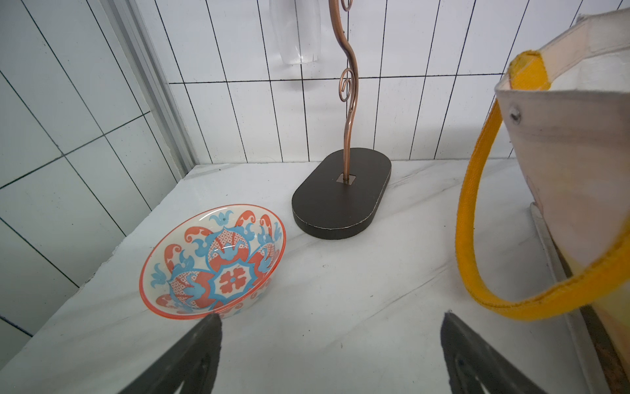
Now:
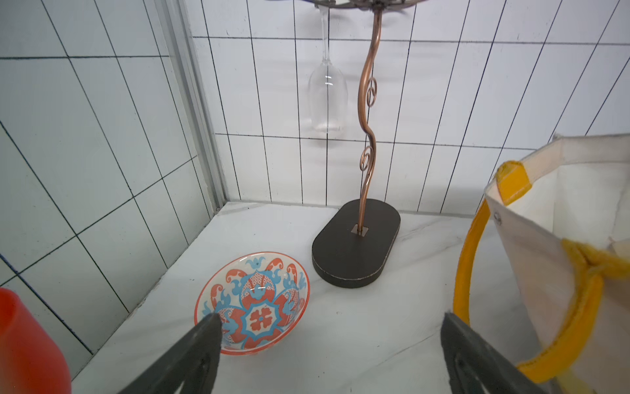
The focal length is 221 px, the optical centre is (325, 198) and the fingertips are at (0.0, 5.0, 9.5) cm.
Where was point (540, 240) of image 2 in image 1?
[585, 117]
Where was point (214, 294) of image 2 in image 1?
[170, 255]
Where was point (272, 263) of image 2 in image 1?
[242, 217]
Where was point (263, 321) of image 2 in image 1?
[235, 282]
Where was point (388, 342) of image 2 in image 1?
[383, 291]
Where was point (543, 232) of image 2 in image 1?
[594, 98]
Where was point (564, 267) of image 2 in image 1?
[621, 147]
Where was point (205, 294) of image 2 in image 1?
[156, 255]
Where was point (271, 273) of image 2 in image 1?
[242, 229]
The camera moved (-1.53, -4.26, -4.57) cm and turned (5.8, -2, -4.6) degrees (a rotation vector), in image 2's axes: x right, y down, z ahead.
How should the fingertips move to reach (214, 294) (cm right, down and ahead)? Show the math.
Match in image 1: (170, 255)
Lens distortion: small
With the camera's turn undone = (170, 255) rotated by (-5.8, 2, 4.6) degrees = (172, 265)
Parallax in x = 172 - 214 = -42 px
Pixels from centre = 172 - 325 = -153 px
Depth = (focal length * move right - pixels from centre * move ahead) / parallax = (221 * (-1.53) - (-153) * (-4.57)) / (-42) = (-338.13 - 699.21) / (-42) = -1037.34 / (-42) = 24.7 cm
Right of the camera ~ -12.4 cm
Down from the camera ~ 10.1 cm
From the fingertips = (right, down, depth) - fingertips = (-12.4, 10.1, 24.7) - (0.0, 5.0, 9.5) = (-12.4, 5.1, 15.2) cm
Would the fingertips close on that exact spot? no
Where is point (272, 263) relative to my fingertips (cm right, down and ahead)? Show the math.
Match in image 1: (242, 217)
Lens distortion: small, but non-square pixels can throw off triangulation
Depth ~ 28.7 cm
Right of the camera ~ -6.9 cm
Down from the camera ~ 8.0 cm
From the fingertips = (right, down, depth) - fingertips = (-6.9, 8.0, 28.7) - (0.0, 5.0, 9.5) = (-6.9, 3.0, 19.2) cm
Would the fingertips close on that exact spot? no
